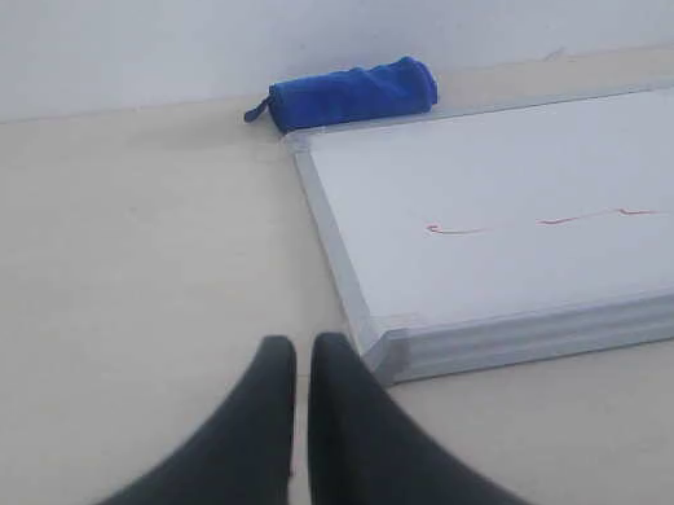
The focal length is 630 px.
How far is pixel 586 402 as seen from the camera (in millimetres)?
330

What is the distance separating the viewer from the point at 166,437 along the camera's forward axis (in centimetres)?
32.2

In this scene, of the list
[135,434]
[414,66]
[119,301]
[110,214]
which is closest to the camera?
[135,434]

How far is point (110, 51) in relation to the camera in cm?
60.9

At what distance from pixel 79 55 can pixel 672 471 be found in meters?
0.581

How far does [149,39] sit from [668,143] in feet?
1.543

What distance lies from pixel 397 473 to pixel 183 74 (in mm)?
621

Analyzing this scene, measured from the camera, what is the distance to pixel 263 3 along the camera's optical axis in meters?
0.609

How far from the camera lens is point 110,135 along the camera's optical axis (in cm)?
60.9

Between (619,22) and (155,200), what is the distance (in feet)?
1.687

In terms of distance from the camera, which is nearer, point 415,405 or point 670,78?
point 415,405

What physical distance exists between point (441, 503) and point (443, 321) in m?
0.317

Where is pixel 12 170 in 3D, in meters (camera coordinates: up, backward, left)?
(0.074, -0.561, 0.291)

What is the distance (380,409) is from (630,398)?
0.280 meters

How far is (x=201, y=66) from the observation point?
2.088 ft

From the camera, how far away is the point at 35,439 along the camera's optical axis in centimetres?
32.5

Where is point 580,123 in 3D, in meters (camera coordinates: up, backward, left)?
(0.112, -0.568, -0.211)

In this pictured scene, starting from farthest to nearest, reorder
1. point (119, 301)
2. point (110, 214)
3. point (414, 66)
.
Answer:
1. point (414, 66)
2. point (110, 214)
3. point (119, 301)

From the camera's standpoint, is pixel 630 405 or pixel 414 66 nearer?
pixel 630 405

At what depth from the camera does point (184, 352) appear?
369 mm

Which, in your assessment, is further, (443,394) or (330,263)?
(330,263)

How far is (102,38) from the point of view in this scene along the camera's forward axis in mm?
600

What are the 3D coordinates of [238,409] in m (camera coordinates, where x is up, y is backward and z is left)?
(-0.023, -0.094, 0.014)
